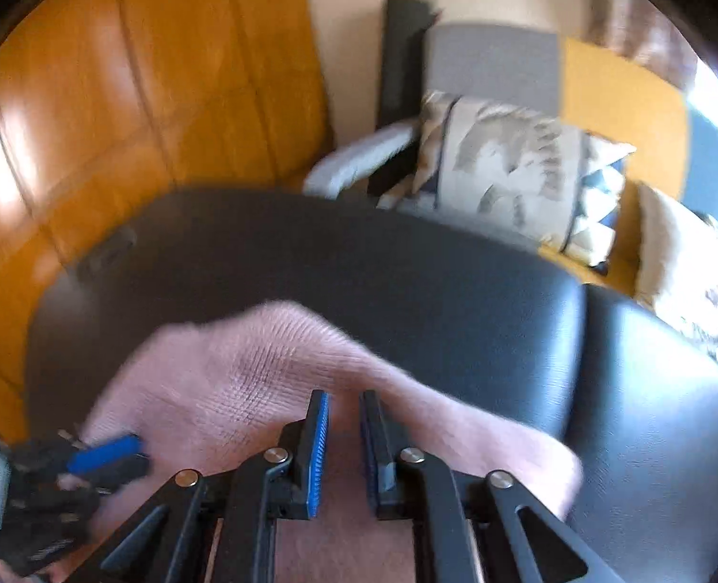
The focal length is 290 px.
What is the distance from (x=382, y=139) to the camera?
0.613 metres

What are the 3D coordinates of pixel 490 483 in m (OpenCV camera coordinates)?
(0.035, 0.049, 0.059)

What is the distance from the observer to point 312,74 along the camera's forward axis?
0.981 meters

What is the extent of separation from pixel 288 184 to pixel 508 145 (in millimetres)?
862

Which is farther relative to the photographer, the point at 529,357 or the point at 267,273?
the point at 267,273

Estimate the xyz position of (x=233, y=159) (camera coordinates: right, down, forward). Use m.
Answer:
(-0.416, -0.460, 0.865)

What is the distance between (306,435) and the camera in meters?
0.082

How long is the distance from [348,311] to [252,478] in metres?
0.164

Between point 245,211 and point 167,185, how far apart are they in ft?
1.833

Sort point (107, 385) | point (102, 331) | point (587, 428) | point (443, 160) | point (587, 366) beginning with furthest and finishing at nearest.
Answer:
point (443, 160) → point (102, 331) → point (107, 385) → point (587, 366) → point (587, 428)

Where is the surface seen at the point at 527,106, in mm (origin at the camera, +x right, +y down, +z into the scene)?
(403, -452, 513)

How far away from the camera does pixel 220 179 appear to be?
0.849 m

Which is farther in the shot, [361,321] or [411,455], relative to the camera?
[361,321]

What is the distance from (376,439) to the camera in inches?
3.11

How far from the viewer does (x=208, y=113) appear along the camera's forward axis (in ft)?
2.327

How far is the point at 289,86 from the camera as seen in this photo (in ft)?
3.017

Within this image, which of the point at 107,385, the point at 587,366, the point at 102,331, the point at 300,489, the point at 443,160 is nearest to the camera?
the point at 300,489

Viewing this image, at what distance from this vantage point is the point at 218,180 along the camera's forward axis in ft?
2.772

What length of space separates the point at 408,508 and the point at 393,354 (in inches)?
5.17

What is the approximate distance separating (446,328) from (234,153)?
959mm

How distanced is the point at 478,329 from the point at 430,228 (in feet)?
0.423

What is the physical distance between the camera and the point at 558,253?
548 mm

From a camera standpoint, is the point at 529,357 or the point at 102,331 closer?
the point at 529,357
